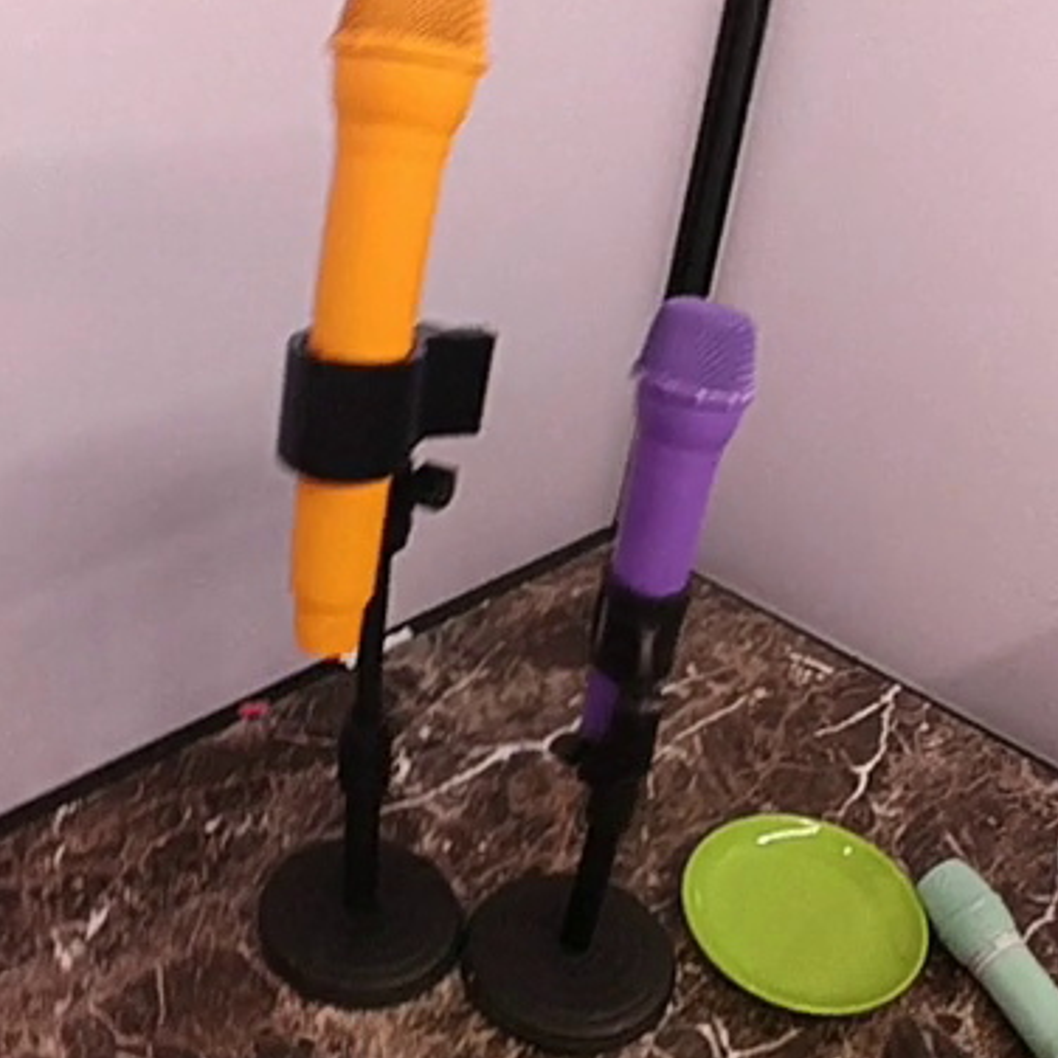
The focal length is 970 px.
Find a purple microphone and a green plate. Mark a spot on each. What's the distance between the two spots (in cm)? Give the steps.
Purple microphone: pixel (699, 364), depth ~ 35.5 cm
Green plate: pixel (797, 910), depth ~ 54.0 cm
Difference in the image plane ~ 28.9 cm
Depth difference = 54.0 - 35.5 = 18.5 cm
Total distance = sqrt(difference in the image plane**2 + depth difference**2) = sqrt(28.9**2 + 18.5**2) = 34.3 cm
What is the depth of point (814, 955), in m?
0.513
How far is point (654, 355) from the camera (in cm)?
36.4
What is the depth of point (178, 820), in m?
0.524
